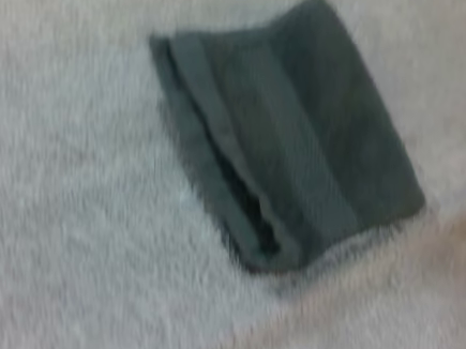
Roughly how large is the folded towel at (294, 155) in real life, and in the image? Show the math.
Physical span ~ 14.3 cm
Opposite edges: (235, 31), (336, 242)
Span in the image = sqrt((336 - 235)**2 + (242 - 31)**2) = 234 px
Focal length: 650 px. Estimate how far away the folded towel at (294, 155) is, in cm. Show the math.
Depth = focal length * physical span / span in the image = 650 * 14.3 / 234 = 39.7 cm
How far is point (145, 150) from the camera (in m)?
0.347
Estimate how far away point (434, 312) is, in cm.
41.5
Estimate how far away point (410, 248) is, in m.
0.422
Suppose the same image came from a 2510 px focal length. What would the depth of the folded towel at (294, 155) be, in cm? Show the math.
Depth = focal length * physical span / span in the image = 2510 * 14.3 / 234 = 153.4 cm
